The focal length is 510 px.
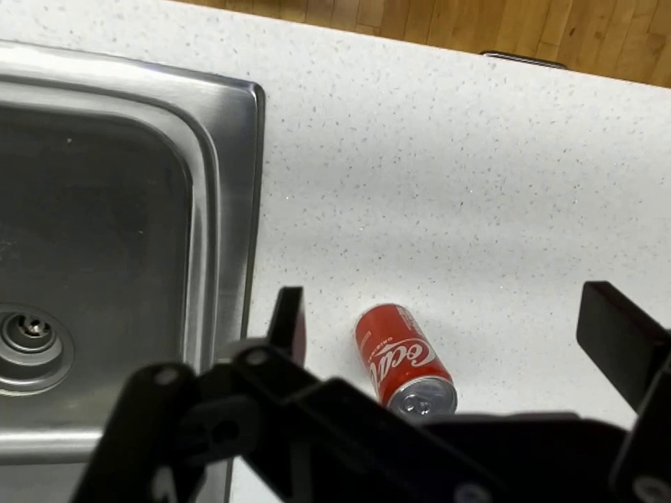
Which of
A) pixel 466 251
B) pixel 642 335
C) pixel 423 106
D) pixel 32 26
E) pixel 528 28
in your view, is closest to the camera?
pixel 642 335

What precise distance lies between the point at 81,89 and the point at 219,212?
0.120 meters

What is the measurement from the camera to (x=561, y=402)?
1.771 ft

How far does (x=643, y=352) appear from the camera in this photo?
0.126 meters

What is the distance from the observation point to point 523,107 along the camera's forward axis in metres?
0.398

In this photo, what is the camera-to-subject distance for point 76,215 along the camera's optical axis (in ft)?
1.634

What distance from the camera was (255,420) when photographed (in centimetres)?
11.6

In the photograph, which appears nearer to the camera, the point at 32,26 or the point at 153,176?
the point at 32,26

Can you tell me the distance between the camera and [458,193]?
42.3 cm

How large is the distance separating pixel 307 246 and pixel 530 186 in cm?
19.4

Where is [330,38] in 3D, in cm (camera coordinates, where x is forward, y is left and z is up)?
(35.5, 0.4, 14.7)

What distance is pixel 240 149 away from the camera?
0.372 meters

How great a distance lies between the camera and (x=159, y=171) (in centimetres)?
48.0

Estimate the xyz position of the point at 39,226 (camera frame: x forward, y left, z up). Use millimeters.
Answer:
(496, 283, 24)

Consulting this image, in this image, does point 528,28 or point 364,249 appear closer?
point 364,249

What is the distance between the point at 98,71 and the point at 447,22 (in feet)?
3.172

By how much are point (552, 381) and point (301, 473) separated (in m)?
0.492

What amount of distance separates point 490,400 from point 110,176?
1.429ft

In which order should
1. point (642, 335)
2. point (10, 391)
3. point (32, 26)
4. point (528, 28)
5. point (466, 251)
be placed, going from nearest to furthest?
point (642, 335), point (32, 26), point (466, 251), point (10, 391), point (528, 28)

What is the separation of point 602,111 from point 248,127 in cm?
28.0

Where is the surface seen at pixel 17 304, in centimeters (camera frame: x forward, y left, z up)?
(52.5, 32.1, -5.3)

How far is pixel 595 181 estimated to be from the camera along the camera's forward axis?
1.433ft

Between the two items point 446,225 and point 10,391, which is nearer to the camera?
point 446,225
